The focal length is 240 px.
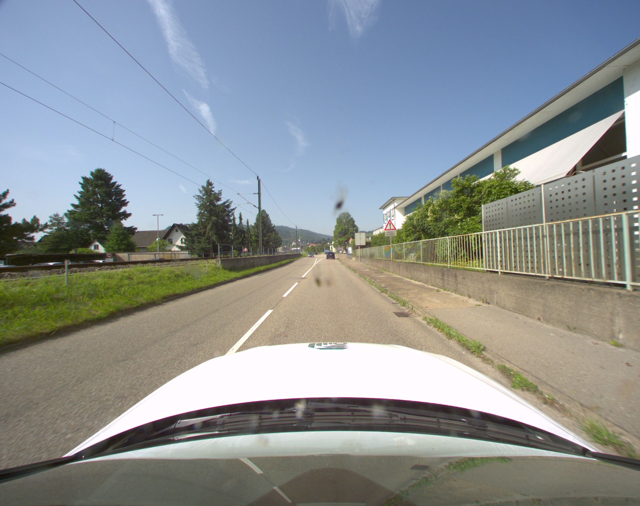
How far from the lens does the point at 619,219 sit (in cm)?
343

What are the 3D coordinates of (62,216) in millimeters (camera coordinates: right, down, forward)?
(-59286, -7842, 54108)

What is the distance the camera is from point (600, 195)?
12.6ft

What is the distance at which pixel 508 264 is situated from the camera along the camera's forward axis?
18.6 ft

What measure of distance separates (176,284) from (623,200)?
12.2 metres

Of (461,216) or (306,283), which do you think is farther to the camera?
(306,283)

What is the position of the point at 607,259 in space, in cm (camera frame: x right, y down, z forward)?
(447, 12, 378)

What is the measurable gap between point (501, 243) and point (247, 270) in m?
15.4

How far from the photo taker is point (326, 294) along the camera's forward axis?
8994 mm

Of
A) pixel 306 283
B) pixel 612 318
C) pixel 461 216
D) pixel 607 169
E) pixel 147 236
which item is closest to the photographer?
pixel 612 318

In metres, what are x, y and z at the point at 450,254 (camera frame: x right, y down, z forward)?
(4.34, 0.08, 8.25)

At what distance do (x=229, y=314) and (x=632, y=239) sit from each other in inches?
298

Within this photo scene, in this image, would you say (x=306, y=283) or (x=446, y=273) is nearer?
(x=446, y=273)

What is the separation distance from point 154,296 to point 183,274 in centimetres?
383

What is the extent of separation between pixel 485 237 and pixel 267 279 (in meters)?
11.4

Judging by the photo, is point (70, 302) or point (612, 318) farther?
point (70, 302)

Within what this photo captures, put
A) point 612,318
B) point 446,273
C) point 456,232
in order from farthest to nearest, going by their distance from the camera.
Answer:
point 456,232 > point 446,273 > point 612,318

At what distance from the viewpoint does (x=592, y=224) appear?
13.0 ft

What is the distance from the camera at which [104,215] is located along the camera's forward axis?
61087 millimetres

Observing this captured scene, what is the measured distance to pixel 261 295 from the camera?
29.4ft

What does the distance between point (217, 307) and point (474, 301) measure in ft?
23.9

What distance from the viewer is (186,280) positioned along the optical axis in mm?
10433

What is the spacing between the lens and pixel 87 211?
60.3 metres
